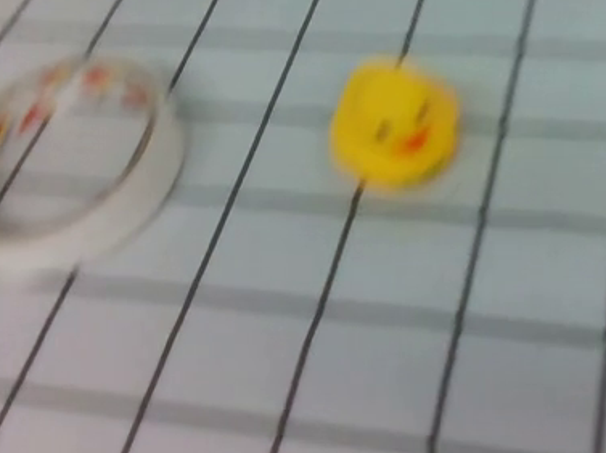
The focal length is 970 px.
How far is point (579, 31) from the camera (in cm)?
39.5
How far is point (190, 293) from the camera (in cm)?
34.6
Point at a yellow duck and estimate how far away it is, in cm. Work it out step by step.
Pixel: (396, 119)
Edge pixels: (340, 99), (450, 160)
Size in pixels = √((450 - 340)² + (160 - 99)²) = 126 px
Actual size ≈ 4.6 cm
Distance from the camera = focal length × actual size / size in pixels = 970 × 4.6 / 126 = 35.4 cm
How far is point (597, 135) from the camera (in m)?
0.359
